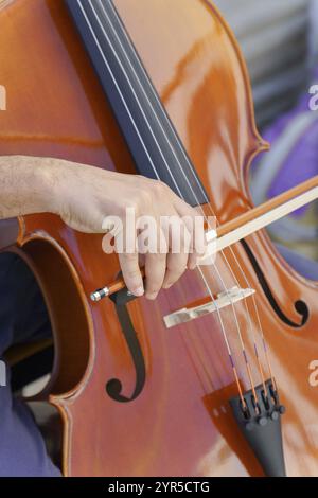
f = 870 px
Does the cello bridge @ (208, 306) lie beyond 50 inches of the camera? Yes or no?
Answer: no
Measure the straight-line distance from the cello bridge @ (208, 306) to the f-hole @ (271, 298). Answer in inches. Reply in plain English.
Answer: My estimate is 3.4 inches.
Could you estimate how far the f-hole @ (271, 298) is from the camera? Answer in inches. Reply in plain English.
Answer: It's about 34.2 inches away.
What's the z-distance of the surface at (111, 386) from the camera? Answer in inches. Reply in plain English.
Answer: The camera is 31.4 inches from the surface at (111, 386).
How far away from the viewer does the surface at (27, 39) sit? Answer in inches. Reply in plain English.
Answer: It's roughly 33.3 inches from the lens.
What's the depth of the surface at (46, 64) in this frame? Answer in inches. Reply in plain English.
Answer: It's roughly 33.4 inches from the lens.
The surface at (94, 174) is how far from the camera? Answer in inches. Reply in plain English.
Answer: About 30.0 inches from the camera.
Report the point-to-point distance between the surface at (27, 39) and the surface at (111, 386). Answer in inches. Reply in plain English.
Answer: That's roughly 13.5 inches.
